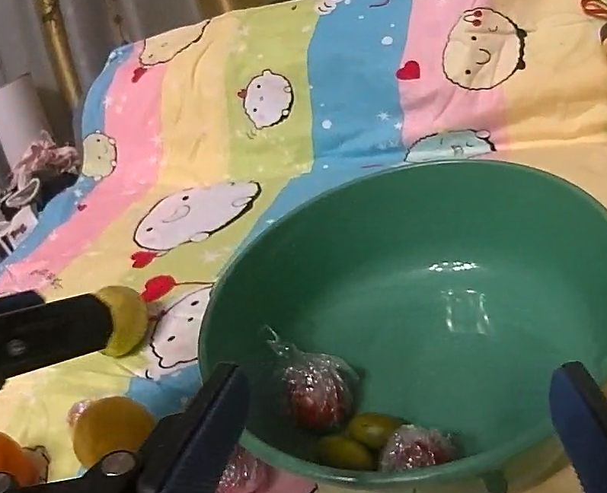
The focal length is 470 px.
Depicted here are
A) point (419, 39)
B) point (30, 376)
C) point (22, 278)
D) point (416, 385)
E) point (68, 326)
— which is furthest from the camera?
point (22, 278)

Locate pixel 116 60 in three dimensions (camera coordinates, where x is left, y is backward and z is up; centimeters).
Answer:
(34.4, -73.7, 31.8)

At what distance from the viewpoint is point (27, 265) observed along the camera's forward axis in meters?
0.572

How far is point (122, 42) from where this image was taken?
108.5 cm

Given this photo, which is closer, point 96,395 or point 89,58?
point 96,395

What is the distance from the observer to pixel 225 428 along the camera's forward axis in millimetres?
98

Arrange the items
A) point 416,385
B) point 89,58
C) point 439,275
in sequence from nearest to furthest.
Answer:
point 416,385 → point 439,275 → point 89,58

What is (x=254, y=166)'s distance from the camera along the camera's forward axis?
2.032ft

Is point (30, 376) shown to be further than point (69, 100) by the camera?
No

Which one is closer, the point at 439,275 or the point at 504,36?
the point at 439,275

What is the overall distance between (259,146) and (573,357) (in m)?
0.489

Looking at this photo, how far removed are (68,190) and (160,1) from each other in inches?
23.44

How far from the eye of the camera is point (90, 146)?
73.4cm

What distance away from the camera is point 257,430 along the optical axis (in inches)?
7.65

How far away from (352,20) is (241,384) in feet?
1.738

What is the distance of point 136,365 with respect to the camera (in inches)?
13.65

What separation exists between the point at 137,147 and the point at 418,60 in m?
0.447

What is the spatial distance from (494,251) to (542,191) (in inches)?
2.14

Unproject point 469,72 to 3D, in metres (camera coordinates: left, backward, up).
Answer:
(-0.171, -0.454, 0.188)

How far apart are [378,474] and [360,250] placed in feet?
0.614

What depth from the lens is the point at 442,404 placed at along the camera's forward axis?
231 mm

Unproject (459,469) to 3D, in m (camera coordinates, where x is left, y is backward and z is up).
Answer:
(-0.045, -0.125, -0.068)

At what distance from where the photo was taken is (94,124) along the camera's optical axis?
2.370ft
